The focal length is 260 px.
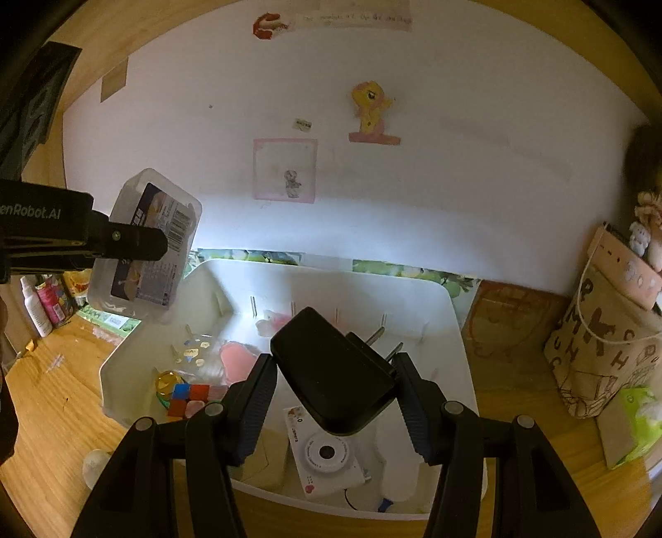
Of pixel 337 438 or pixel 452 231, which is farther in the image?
pixel 452 231

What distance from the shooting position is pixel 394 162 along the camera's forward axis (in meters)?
0.223

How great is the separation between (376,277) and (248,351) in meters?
0.170

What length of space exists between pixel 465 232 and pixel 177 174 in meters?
0.356

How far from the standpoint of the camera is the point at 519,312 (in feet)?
0.928

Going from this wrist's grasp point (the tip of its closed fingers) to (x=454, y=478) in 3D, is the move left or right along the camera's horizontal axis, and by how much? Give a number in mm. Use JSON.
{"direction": "right", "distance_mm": 29}

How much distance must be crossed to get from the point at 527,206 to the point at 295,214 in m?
0.263

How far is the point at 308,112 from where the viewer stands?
20.7cm

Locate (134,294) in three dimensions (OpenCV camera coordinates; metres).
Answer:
(-0.110, 0.001, 0.108)

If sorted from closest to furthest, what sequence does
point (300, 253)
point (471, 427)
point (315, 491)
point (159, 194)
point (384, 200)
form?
1. point (471, 427)
2. point (159, 194)
3. point (315, 491)
4. point (384, 200)
5. point (300, 253)

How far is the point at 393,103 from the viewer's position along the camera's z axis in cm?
18.9

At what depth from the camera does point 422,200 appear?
0.782 ft

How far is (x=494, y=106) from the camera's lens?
165 mm

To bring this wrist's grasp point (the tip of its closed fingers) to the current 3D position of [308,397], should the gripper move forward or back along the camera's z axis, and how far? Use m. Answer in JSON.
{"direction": "back", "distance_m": 0.034}

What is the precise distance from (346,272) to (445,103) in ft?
0.707

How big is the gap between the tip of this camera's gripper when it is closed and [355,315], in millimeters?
192

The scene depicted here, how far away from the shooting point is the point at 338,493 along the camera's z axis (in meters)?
0.158

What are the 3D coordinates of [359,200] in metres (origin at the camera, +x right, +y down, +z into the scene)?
(0.025, -0.094, 0.251)

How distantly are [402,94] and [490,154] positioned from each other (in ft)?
0.345

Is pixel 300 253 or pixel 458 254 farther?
pixel 300 253

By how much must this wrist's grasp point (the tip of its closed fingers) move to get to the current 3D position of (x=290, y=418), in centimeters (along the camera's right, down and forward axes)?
(-4.1, 7.8, 8.0)

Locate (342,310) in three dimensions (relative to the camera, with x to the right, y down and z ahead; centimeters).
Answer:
(1.0, 2.3, 31.9)

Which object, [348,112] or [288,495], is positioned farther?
[348,112]

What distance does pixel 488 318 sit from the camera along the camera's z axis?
29.7 cm

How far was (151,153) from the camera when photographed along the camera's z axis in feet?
0.802

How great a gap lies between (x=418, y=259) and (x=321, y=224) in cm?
11.4

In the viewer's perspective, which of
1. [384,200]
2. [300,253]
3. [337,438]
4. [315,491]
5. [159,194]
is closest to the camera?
[159,194]
